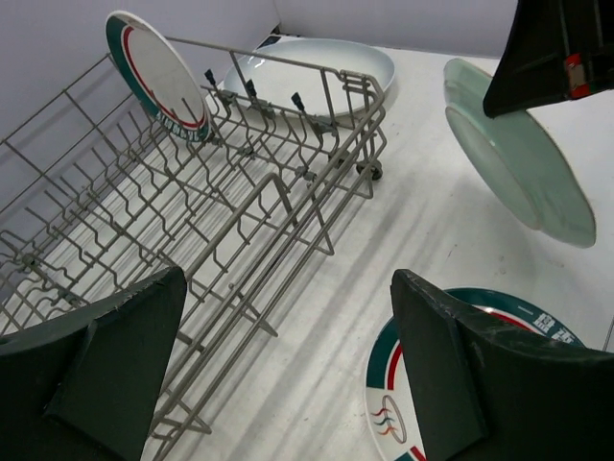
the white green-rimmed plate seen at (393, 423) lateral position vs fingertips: right 3.6 inches
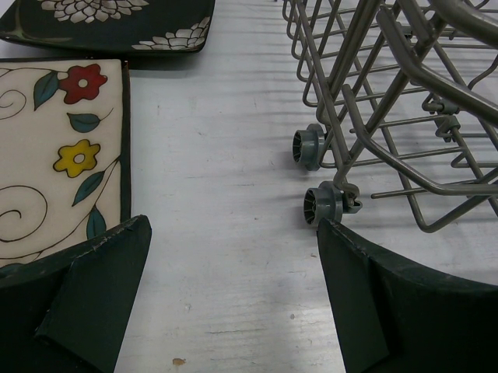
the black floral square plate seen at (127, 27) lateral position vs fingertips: left 4.6 inches
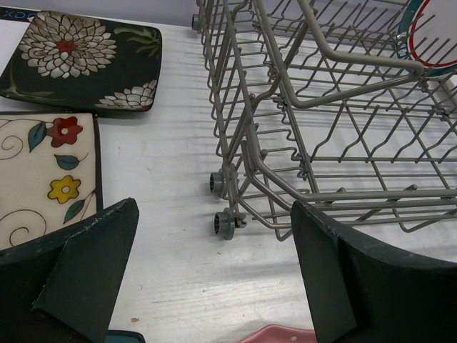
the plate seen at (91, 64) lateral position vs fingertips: left 7.6 inches
